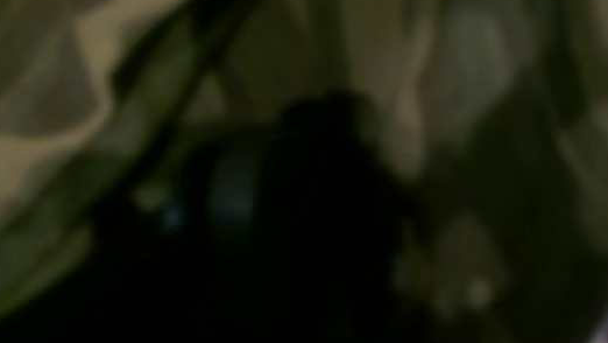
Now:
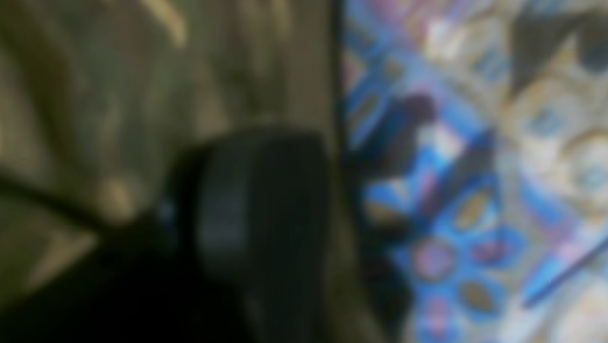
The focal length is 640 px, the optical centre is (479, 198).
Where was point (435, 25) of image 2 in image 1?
out of view
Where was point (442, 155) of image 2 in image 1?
out of view
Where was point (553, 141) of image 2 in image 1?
out of view
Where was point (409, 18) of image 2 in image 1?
out of view
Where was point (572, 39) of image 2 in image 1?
out of view
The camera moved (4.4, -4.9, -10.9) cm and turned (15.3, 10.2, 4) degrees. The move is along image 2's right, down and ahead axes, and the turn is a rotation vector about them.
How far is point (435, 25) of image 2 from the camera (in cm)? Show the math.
Match in image 1: out of view, so can't triangulate
Depth ≈ 19.8 cm
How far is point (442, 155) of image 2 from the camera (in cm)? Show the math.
Match in image 1: out of view, so can't triangulate
Depth ≈ 21.2 cm
